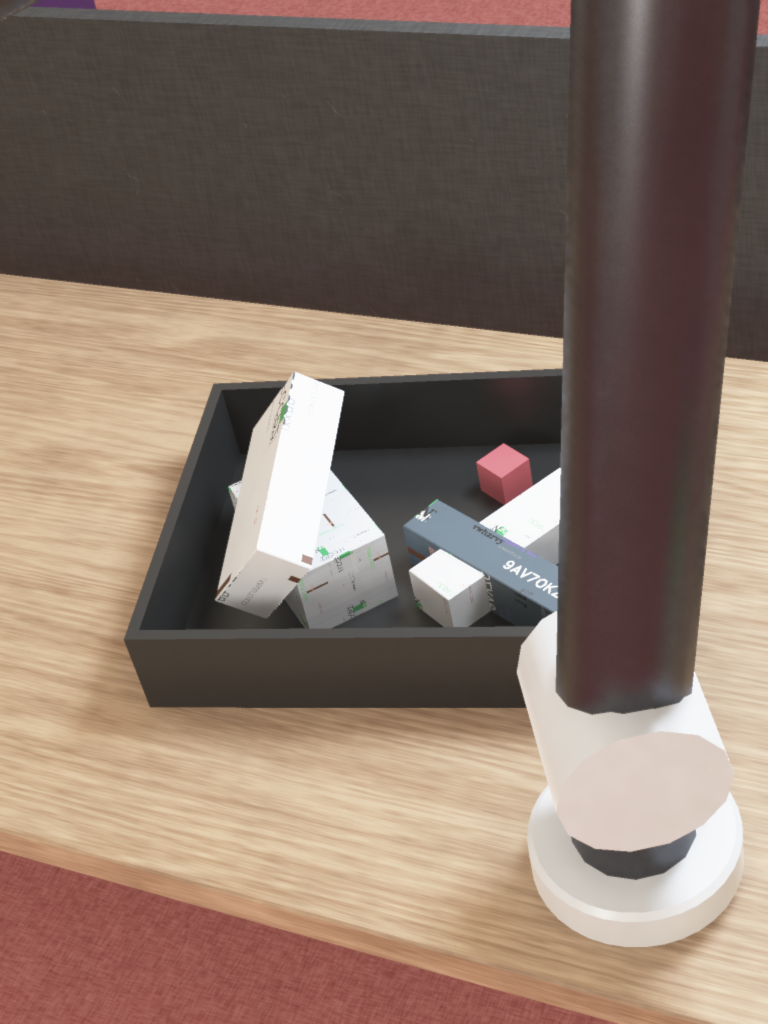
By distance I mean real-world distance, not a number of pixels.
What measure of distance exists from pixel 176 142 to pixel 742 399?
0.627 meters

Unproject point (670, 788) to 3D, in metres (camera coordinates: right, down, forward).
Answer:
(0.165, 0.159, 0.973)

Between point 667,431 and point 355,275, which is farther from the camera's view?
point 355,275

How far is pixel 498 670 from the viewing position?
47.10 inches

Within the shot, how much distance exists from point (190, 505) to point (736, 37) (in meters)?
0.747

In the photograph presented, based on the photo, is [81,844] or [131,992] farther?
[131,992]

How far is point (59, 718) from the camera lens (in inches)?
50.78

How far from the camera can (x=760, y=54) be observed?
1367 millimetres

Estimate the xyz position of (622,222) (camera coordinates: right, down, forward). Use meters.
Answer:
(0.106, -0.128, 0.750)

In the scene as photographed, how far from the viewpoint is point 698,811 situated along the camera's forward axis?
991 millimetres

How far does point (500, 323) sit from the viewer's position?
167.1 centimetres

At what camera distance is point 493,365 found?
152.7 cm

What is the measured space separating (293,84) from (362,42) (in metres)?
0.092

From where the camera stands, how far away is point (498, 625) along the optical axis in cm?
128.1

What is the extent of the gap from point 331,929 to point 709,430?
465mm

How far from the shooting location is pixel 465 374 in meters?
1.400
